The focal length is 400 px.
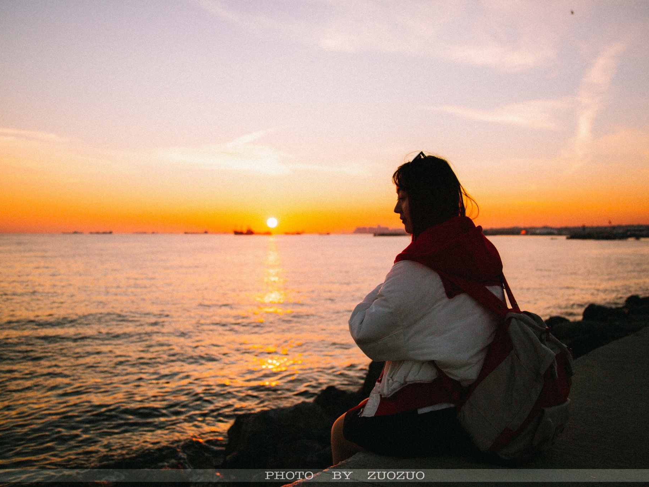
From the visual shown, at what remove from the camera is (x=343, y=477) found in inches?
94.3

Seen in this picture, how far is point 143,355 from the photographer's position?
13.1 meters

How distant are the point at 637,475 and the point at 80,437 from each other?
853 centimetres

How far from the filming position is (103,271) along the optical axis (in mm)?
40673

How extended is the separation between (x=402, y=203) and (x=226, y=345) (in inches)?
523

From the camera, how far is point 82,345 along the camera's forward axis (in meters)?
14.2

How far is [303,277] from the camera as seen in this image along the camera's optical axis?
39.5 metres

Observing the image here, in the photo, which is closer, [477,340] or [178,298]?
[477,340]

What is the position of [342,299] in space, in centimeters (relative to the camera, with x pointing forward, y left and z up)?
(2544, -120, -361)

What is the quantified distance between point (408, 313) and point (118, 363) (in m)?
12.6

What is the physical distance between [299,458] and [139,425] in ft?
13.9

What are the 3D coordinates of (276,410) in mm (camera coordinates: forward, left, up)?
(6741, 805, -2827)

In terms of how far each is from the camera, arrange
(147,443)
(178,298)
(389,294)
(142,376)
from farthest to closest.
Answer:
(178,298) > (142,376) > (147,443) > (389,294)

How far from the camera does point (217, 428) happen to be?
25.9 ft

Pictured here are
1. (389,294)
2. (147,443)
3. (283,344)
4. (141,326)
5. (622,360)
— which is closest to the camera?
(389,294)

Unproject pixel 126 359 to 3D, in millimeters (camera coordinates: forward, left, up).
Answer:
(12621, 6197, -3653)

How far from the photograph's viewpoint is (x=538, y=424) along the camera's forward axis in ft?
6.98

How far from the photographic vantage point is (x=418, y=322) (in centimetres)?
206

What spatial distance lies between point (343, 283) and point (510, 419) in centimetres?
3183

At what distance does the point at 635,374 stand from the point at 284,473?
4.68 meters

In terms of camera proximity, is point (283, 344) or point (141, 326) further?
point (141, 326)

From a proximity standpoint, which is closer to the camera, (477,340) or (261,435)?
(477,340)

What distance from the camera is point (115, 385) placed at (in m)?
10.4
